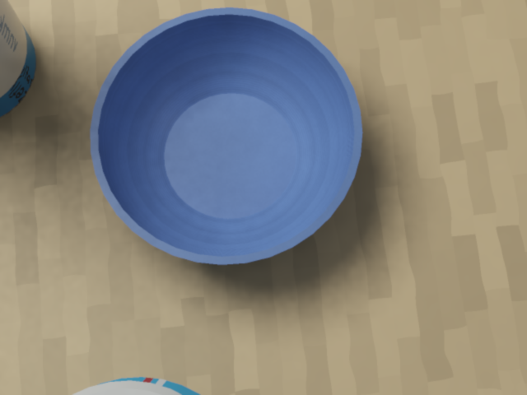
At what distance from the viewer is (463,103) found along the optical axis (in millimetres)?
392

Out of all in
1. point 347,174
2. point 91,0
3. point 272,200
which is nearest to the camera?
point 347,174

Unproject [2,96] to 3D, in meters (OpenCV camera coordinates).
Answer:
(-0.104, -0.040, 0.377)

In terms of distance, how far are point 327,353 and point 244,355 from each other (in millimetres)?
32

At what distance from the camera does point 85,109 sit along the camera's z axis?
1.298 ft

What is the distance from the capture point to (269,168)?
0.382m

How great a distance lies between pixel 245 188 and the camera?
1.248 ft

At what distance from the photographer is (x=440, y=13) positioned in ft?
1.325

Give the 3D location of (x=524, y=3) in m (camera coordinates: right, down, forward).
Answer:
(0.111, -0.083, 0.404)

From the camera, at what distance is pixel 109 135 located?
367 millimetres

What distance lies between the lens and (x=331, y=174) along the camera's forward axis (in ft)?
1.202

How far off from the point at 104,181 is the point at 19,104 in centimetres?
7.0

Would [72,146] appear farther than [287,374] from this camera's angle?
Yes

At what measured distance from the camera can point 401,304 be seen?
1.215 feet

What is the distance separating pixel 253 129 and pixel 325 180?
40 millimetres

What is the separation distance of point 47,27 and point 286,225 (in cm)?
13.8

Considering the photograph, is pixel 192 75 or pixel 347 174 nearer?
pixel 347 174
